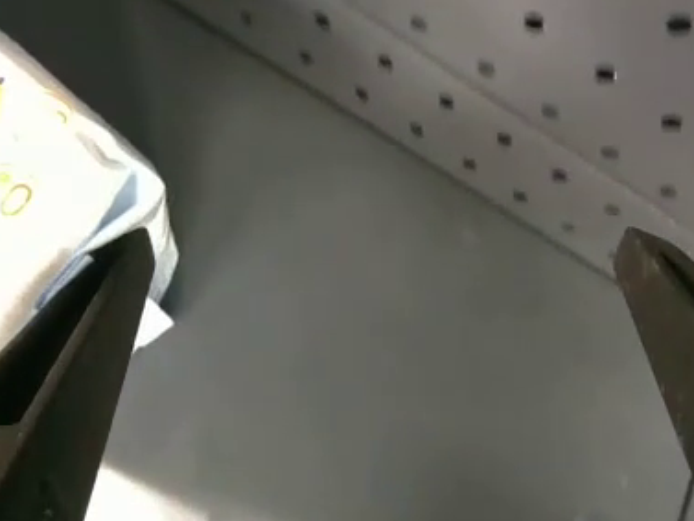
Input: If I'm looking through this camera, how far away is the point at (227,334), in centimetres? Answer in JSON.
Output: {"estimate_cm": 21.2}
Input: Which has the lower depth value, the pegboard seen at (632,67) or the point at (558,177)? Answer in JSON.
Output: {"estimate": "pegboard seen at (632,67)"}
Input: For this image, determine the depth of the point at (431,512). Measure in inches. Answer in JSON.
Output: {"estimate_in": 8.8}
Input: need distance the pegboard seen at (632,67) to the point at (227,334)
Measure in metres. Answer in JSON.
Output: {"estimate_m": 0.153}
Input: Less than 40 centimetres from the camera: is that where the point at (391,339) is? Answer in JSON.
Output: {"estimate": true}
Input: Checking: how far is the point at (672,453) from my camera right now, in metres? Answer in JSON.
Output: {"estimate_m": 0.267}
